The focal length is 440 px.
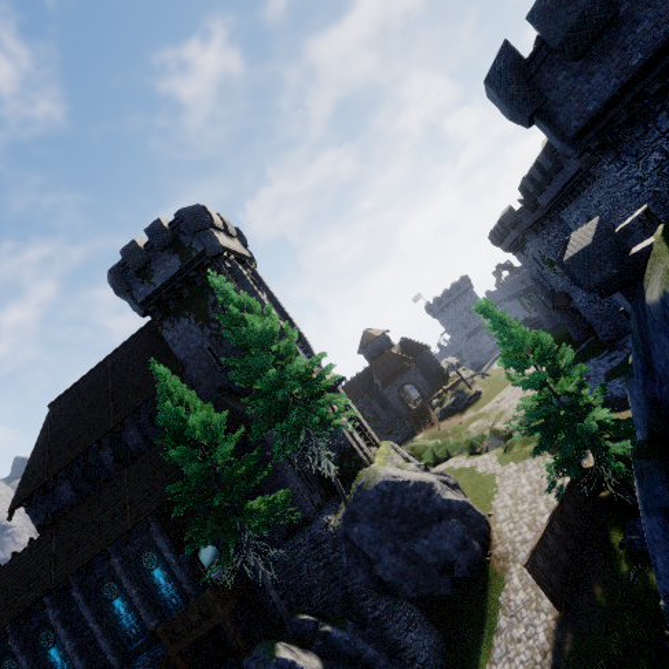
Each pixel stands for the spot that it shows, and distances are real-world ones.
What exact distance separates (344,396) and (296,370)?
3.35 m

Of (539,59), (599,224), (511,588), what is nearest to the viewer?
(539,59)

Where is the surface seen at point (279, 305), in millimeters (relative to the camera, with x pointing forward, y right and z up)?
(32437, -4026, 2269)

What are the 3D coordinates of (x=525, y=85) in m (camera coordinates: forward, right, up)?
(12.33, 5.69, 7.45)

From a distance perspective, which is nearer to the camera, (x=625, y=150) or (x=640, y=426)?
(x=625, y=150)

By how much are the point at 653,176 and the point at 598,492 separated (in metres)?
15.3

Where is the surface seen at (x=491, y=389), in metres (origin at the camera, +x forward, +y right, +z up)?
(59.99, 21.36, -7.22)

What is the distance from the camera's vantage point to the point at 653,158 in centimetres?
1134

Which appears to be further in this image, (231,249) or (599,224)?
(231,249)

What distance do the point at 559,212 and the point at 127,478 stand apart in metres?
37.4

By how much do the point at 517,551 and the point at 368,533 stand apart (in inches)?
277

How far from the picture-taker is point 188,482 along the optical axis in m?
21.3

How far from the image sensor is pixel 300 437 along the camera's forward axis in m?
23.3

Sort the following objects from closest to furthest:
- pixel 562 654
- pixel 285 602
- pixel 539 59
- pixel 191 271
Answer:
pixel 539 59 → pixel 562 654 → pixel 285 602 → pixel 191 271

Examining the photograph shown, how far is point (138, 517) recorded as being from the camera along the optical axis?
25949 millimetres

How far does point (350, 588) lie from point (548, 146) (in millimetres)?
29784

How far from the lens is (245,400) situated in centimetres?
2260

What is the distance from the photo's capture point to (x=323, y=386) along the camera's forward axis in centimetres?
2251

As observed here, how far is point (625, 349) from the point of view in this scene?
1536 inches

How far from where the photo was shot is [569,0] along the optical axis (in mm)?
9903

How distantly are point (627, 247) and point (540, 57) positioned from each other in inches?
257

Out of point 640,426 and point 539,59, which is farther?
point 640,426

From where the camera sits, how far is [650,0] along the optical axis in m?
9.12
